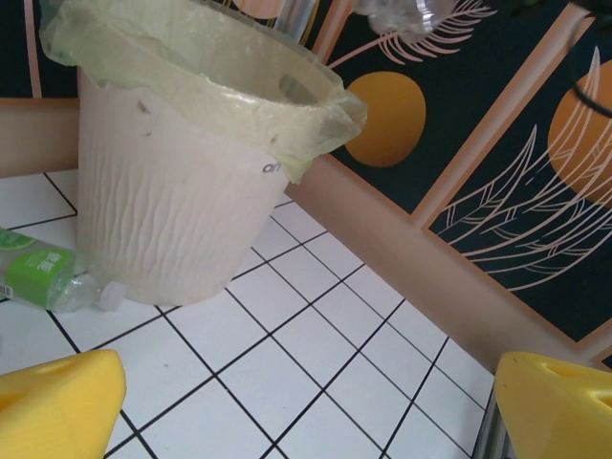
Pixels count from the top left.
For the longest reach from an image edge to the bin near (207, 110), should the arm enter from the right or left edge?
Right.

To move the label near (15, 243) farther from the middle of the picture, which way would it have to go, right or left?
Left.

